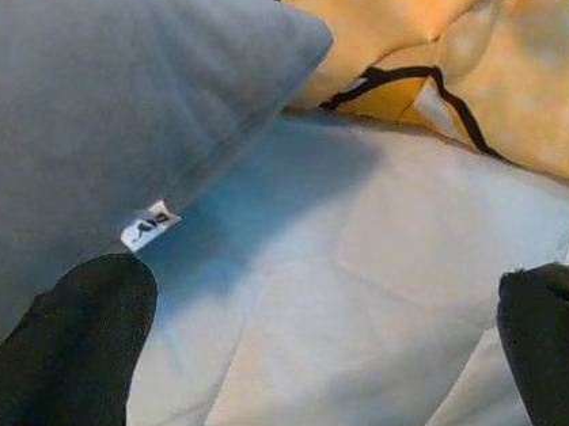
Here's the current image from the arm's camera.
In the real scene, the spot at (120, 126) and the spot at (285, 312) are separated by 134 mm, point to point.
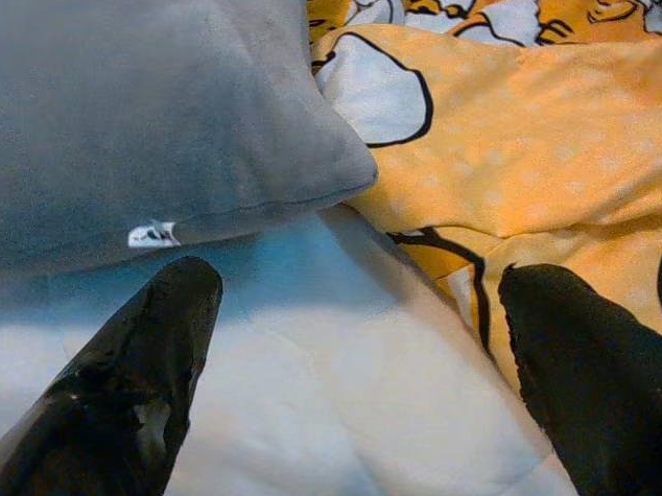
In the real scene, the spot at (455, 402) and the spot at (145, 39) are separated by 227 mm, point to point.
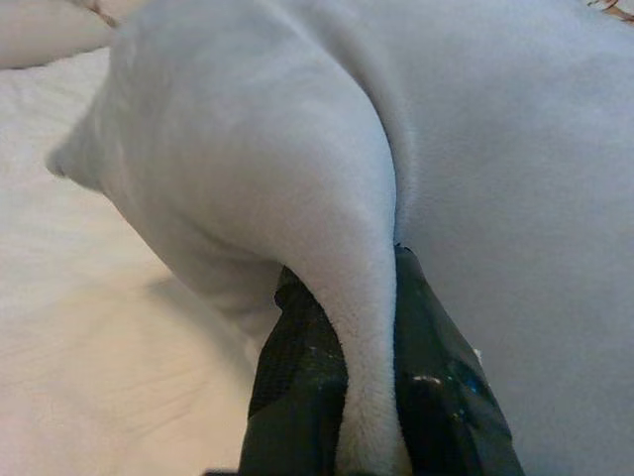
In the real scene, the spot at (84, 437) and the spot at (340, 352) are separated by 311 mm, point to point.
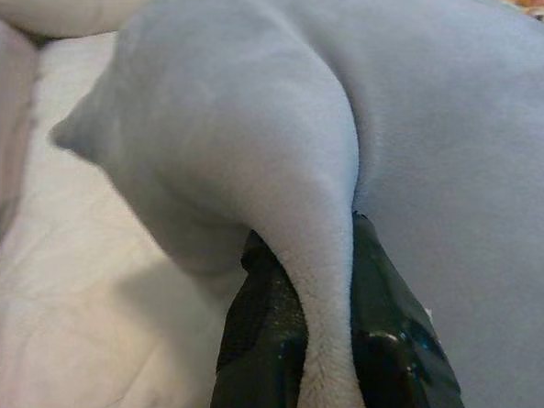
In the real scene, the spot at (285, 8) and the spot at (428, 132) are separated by 65 mm, point to point.
